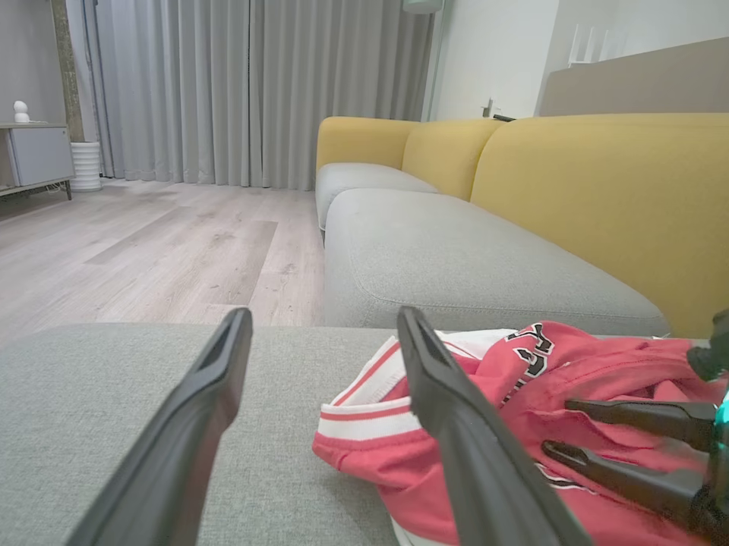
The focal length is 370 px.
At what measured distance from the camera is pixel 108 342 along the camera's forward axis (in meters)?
0.33

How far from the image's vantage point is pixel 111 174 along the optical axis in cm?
326.0

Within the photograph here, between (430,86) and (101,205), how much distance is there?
2774mm

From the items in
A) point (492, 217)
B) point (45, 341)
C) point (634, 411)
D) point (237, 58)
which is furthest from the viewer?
point (237, 58)

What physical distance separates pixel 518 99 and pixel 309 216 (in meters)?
1.36

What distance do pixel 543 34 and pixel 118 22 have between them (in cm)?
324.9

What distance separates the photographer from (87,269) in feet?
4.37

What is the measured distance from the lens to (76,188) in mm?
2570

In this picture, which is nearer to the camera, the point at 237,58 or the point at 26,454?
the point at 26,454

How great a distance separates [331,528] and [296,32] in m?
3.72

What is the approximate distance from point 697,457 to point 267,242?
1835mm

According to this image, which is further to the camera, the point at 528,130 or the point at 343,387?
the point at 528,130

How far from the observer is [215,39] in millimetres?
3063

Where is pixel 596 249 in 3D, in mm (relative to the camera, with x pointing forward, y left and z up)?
(927, -541, 55)

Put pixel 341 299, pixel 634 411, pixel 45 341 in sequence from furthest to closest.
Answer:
1. pixel 341 299
2. pixel 45 341
3. pixel 634 411

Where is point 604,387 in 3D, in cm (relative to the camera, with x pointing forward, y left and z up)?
(28.7, -17.6, -8.5)

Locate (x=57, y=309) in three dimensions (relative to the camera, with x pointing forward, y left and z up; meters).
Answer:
(1.031, 0.951, -0.110)

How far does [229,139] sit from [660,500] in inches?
145.45

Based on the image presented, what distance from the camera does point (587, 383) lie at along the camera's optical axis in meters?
0.28

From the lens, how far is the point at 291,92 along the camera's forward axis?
329.4cm

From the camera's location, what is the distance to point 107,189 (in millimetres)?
2754

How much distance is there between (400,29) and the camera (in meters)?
3.27
